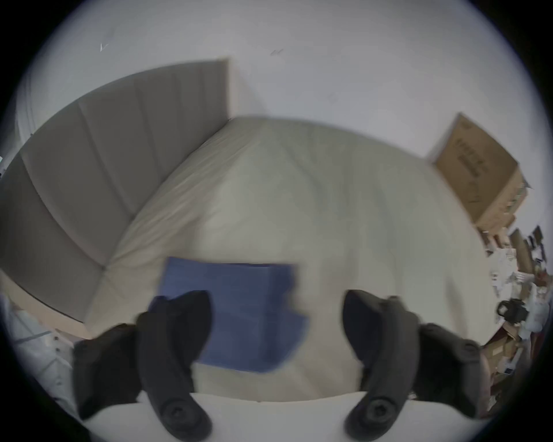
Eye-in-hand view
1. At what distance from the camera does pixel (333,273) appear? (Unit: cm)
30.5 centimetres.
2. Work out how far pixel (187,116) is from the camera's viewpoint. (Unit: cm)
46.7 centimetres.
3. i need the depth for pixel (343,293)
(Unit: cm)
28.0 centimetres.
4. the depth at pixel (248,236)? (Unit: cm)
34.1 centimetres.
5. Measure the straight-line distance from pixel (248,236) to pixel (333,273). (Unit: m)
0.190 metres.
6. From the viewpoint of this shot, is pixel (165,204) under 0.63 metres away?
Yes.
